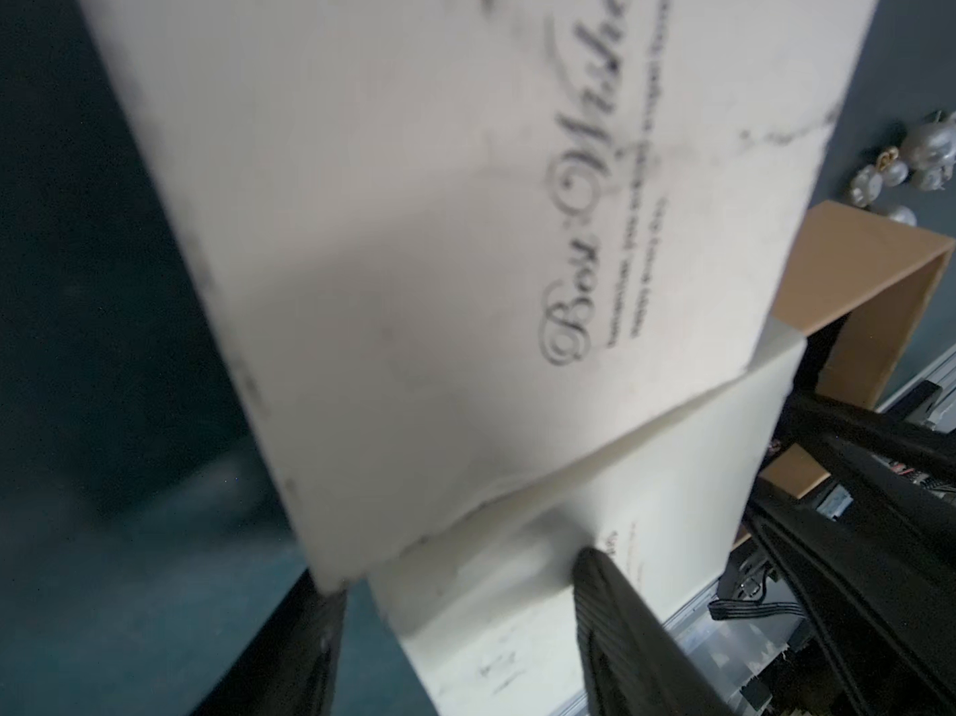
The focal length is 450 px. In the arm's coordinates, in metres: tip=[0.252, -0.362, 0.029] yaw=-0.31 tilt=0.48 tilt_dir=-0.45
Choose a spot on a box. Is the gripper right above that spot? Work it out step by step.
Box: at (864, 267)
Going straight down, the gripper lands at: (465, 579)
Offset right in the image: about 0.142 m
Offset up in the image: about 0.035 m
Image right, in the arm's axes = (cos(yaw), sin(yaw)) = (cos(-0.31), sin(-0.31)) = (0.952, -0.305)
Image up, in the arm's axes = (-sin(yaw), cos(yaw)) = (0.305, 0.952)
Move = offset right * image right + offset up * image up = 0.142 * (0.952, -0.305) + 0.035 * (0.305, 0.952) = (0.146, -0.010) m
Goal = tip + move = (0.252, -0.362) + (0.146, -0.010) = (0.398, -0.372) m
Distance to move = sqrt(0.146^2 + (-0.010)^2) = 0.146 m
Lined up (within 0.02 m)? 0.146 >= 0.02, so no
